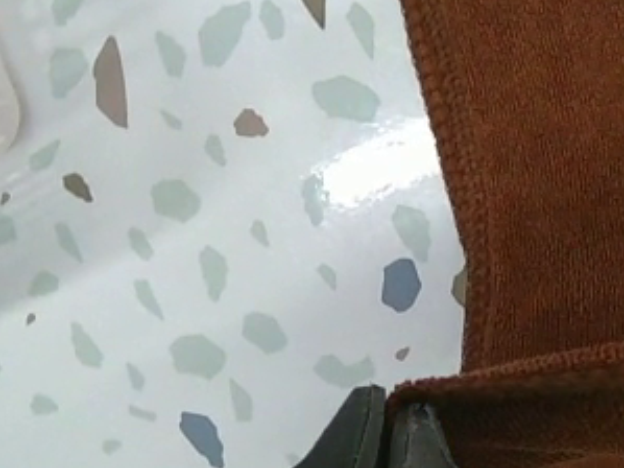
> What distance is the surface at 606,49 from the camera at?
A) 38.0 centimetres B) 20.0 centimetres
B) 20.0 centimetres
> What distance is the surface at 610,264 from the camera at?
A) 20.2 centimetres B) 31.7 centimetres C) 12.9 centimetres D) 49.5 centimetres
A) 20.2 centimetres
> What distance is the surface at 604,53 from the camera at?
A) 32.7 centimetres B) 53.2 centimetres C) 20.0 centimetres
C) 20.0 centimetres
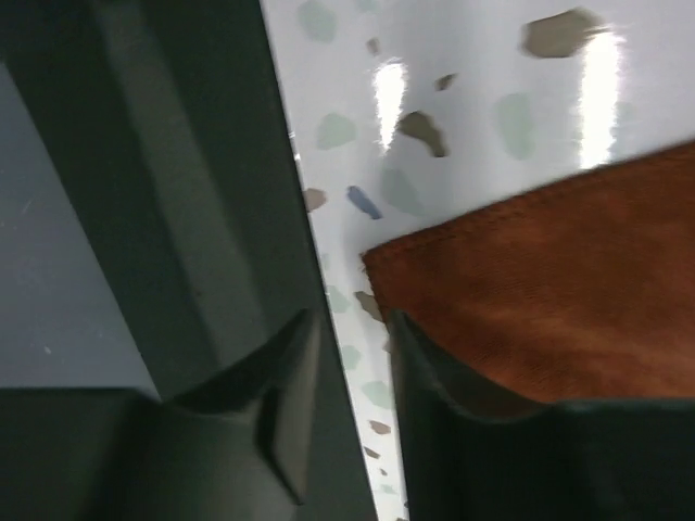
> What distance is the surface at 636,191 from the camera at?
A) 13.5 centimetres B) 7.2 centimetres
A) 13.5 centimetres
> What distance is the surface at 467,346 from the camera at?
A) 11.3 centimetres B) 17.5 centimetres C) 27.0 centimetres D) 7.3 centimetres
B) 17.5 centimetres
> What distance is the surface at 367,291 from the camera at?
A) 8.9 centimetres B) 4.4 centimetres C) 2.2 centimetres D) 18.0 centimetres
D) 18.0 centimetres
